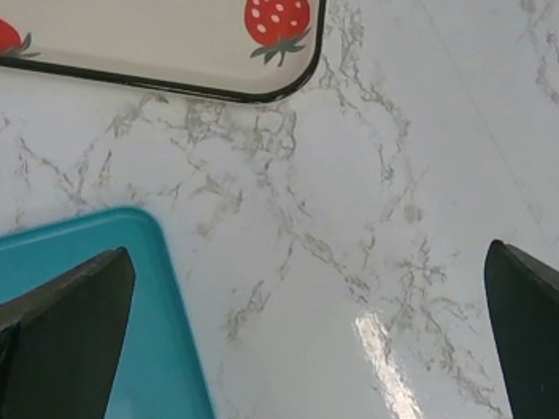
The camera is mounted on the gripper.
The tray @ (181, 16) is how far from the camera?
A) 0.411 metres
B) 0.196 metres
A
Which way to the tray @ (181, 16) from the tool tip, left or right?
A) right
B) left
B
